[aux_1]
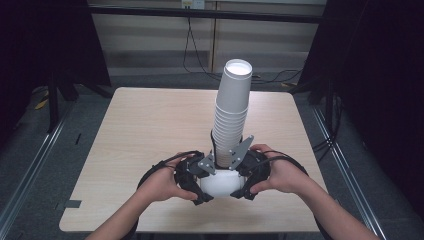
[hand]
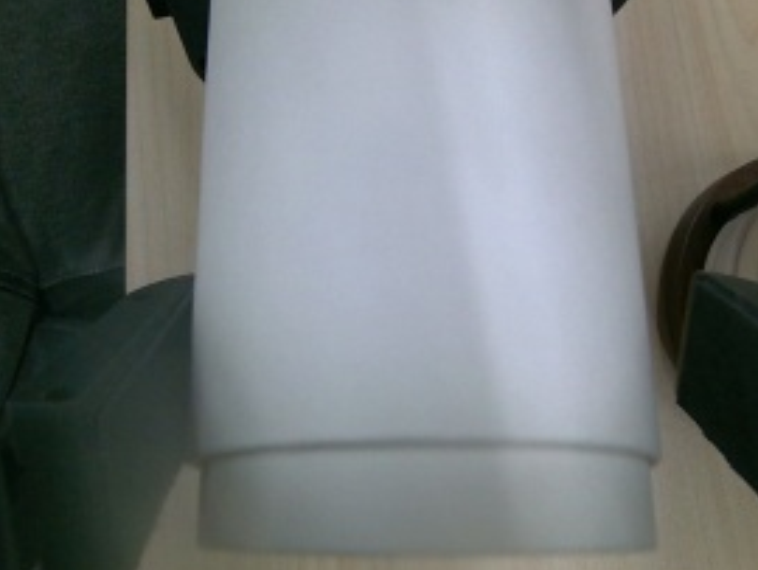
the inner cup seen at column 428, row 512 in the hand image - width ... 0.014 m
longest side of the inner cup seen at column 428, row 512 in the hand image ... 0.064 m
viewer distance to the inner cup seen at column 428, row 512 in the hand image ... 0.078 m
